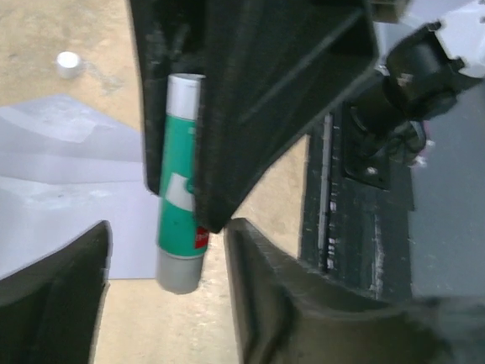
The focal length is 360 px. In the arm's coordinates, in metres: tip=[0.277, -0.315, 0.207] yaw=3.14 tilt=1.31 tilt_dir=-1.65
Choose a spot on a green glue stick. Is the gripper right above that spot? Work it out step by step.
Green glue stick: pixel (181, 237)
Spot straight below the gripper: (174, 224)
Gap right in the image ~ -0.004 m
Gap up in the image ~ -0.012 m
Image right, in the arm's axes = (cos(yaw), sin(yaw)) = (cos(3.14), sin(3.14)) = (-1.000, 0.002)
Image up, in the arm's axes = (-sin(yaw), cos(yaw)) = (-0.002, -1.000)
Move = gap right * image right + gap up * image up = -0.004 * (-1.000, 0.002) + (-0.012) * (-0.002, -1.000) = (0.004, 0.012) m
Goal = tip + move = (0.277, -0.315) + (0.004, 0.012) = (0.281, -0.303) m
Distance to move = sqrt(0.004**2 + 0.012**2) = 0.013 m
Lined up (within 0.02 m)? 0.013 < 0.02, so yes
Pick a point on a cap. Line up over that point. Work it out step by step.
Cap: pixel (179, 271)
Spot straight below the gripper: (174, 224)
Gap right in the image ~ -0.002 m
Gap up in the image ~ -0.022 m
Image right, in the arm's axes = (cos(yaw), sin(yaw)) = (cos(3.14), sin(3.14)) = (-1.000, 0.002)
Image up, in the arm's axes = (-sin(yaw), cos(yaw)) = (-0.002, -1.000)
Move = gap right * image right + gap up * image up = -0.002 * (-1.000, 0.002) + (-0.022) * (-0.002, -1.000) = (0.002, 0.022) m
Goal = tip + move = (0.277, -0.315) + (0.002, 0.022) = (0.279, -0.293) m
Distance to move = sqrt(0.002**2 + 0.022**2) = 0.022 m
Lined up before moving (within 0.02 m)? 0.022 >= 0.02, so no
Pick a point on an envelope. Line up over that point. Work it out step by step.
Envelope: pixel (28, 170)
Spot straight below the gripper: (174, 224)
Gap right in the image ~ -0.090 m
Gap up in the image ~ 0.096 m
Image right, in the arm's axes = (cos(yaw), sin(yaw)) = (cos(3.14), sin(3.14)) = (-1.000, 0.002)
Image up, in the arm's axes = (-sin(yaw), cos(yaw)) = (-0.002, -1.000)
Move = gap right * image right + gap up * image up = -0.090 * (-1.000, 0.002) + 0.096 * (-0.002, -1.000) = (0.090, -0.096) m
Goal = tip + move = (0.277, -0.315) + (0.090, -0.096) = (0.367, -0.411) m
Distance to move = sqrt(0.090**2 + (-0.096)**2) = 0.132 m
Lined up before moving (within 0.02 m)? 0.132 >= 0.02, so no
